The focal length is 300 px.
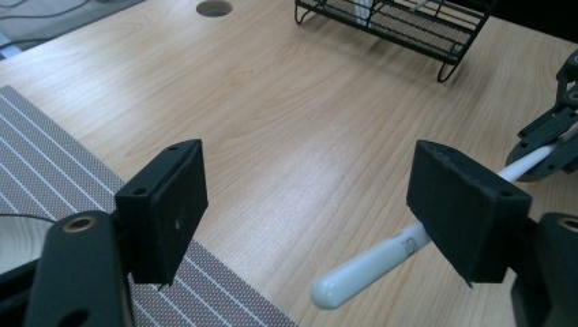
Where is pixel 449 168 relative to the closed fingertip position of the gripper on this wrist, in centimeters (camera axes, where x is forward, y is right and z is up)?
(-2.4, 3.8, 0.1)

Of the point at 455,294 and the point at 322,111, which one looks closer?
the point at 455,294

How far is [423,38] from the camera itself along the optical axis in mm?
370

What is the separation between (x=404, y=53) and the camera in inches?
14.21

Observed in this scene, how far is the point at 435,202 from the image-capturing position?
0.311ft

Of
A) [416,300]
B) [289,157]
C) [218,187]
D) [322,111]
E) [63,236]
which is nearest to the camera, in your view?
[63,236]

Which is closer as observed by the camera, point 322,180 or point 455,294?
point 455,294

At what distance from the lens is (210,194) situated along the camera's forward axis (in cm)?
23.0

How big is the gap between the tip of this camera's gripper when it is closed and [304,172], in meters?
0.136

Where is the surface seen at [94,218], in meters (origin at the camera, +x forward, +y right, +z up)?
(0.070, -0.046, -0.013)

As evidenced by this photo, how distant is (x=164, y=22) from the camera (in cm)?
37.7

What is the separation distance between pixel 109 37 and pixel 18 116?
5.49 inches

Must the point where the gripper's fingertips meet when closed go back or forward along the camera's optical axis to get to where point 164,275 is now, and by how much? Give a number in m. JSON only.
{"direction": "back", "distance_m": 0.034}

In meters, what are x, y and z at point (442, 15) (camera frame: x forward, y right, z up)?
(0.419, 0.219, 0.211)

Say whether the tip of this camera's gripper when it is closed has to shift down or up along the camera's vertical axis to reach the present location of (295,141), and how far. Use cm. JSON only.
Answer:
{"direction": "up", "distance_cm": 2.2}

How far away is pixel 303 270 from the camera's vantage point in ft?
0.653

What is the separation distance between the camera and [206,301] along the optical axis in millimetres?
184

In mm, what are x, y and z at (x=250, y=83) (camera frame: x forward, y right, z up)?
(312, -41, 84)

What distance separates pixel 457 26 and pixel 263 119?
26.2 cm

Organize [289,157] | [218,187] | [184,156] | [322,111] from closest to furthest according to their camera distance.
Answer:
[184,156] → [218,187] → [289,157] → [322,111]

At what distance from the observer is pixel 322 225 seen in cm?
22.0

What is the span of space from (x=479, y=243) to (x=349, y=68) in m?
0.291

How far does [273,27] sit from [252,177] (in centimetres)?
23.3

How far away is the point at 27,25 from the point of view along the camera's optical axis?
36.9 centimetres

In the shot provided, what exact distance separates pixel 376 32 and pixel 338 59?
50 mm

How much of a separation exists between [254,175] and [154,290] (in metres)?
0.107

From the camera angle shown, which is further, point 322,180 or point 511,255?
point 322,180
